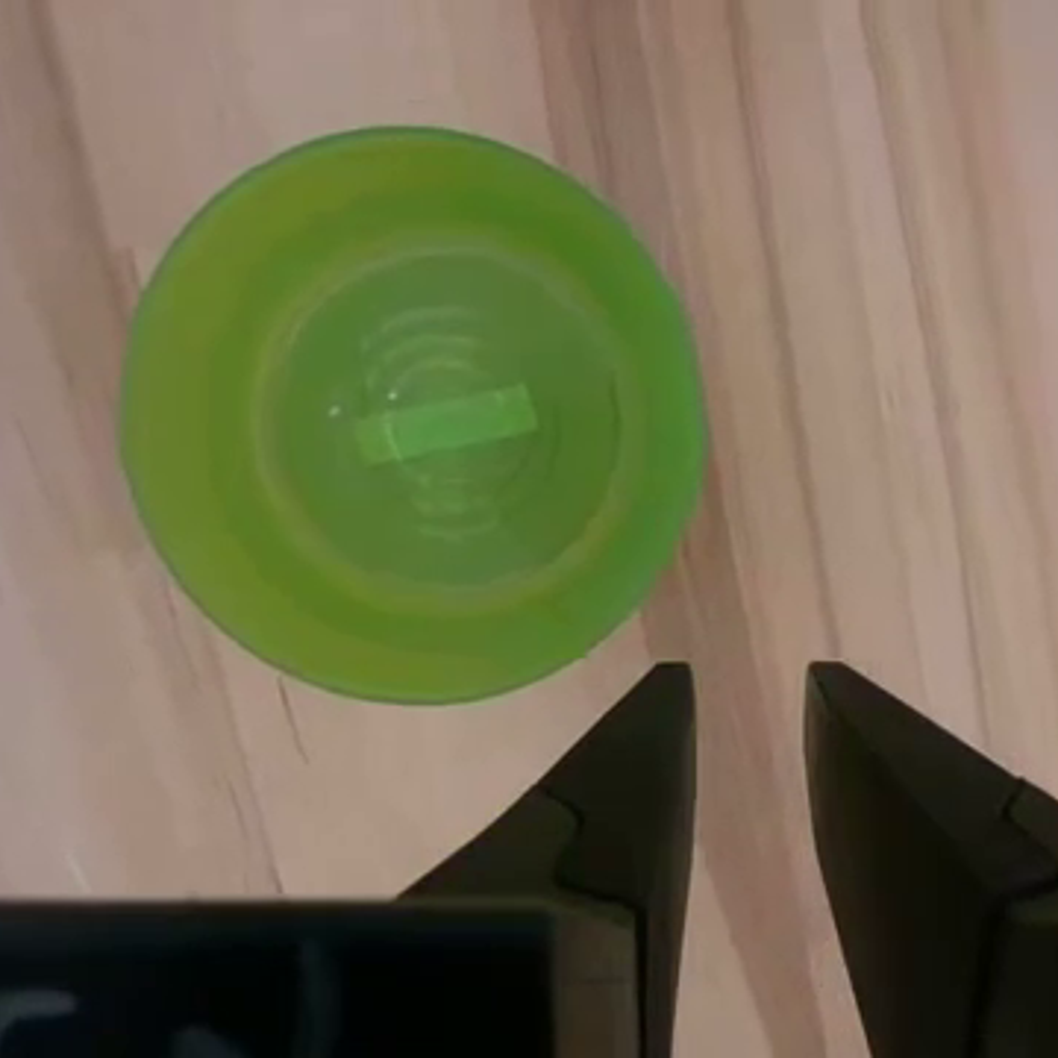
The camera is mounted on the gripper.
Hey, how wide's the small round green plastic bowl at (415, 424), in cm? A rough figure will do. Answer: 13cm or so.
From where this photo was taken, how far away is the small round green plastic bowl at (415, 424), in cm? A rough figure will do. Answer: 24cm or so.
